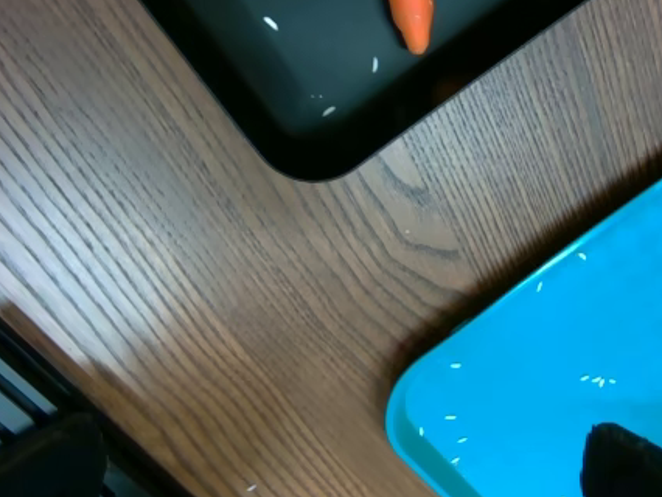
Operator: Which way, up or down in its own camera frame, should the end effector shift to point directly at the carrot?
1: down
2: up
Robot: 2
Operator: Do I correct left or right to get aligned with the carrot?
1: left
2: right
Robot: 2
